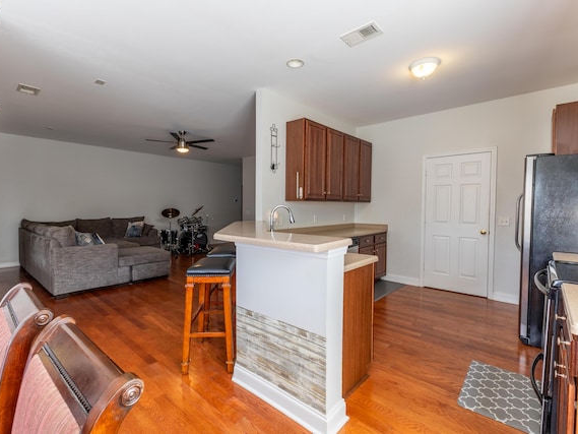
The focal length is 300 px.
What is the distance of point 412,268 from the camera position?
455 cm

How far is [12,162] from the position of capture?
539cm

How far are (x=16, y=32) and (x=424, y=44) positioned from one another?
3.13m

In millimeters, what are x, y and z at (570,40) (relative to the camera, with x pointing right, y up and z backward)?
(2218, 1398, -2430)

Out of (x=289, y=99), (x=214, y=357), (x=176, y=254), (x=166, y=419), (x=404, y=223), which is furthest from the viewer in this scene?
(x=176, y=254)

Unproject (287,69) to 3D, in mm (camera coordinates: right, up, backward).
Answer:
(-15, 1402, -2823)

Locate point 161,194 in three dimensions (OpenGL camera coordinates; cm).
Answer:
(-334, 58, -760)

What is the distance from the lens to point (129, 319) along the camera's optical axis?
10.1ft

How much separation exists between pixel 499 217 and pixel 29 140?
314 inches

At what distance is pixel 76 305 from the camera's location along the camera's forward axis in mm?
3498

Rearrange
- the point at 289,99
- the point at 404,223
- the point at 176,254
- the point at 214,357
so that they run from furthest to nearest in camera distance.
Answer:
the point at 176,254
the point at 404,223
the point at 289,99
the point at 214,357

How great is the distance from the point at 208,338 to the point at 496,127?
4180 mm

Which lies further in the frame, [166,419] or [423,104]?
[423,104]

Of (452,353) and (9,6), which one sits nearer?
(9,6)

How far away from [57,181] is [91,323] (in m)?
4.44

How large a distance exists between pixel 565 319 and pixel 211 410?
1.84 metres

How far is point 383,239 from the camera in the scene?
4.66 meters

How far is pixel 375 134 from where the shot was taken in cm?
486

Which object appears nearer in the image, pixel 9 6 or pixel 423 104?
pixel 9 6

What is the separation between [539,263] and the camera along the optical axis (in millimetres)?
2571

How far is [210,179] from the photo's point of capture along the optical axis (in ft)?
28.8

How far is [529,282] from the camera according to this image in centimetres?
264

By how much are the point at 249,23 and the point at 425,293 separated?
3.84 meters
